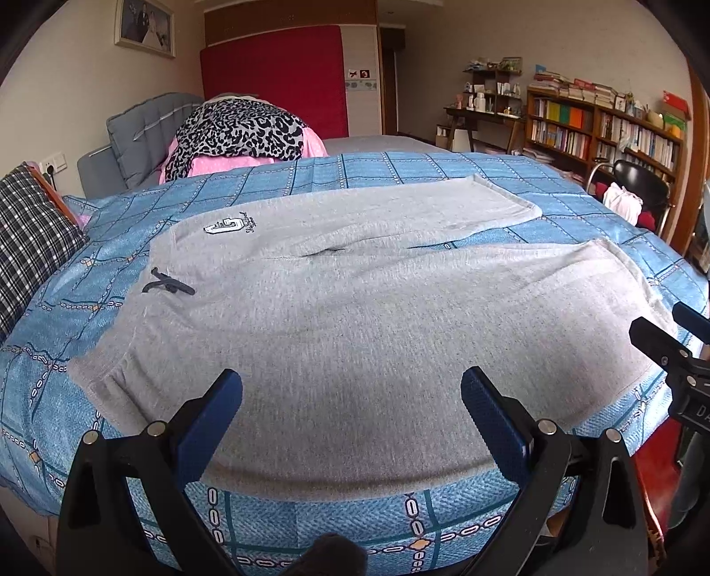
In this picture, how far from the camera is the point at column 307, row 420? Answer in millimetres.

165

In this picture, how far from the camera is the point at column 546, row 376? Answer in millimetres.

172

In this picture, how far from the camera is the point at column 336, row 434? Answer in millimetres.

158

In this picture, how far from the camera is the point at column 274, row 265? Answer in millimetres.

310

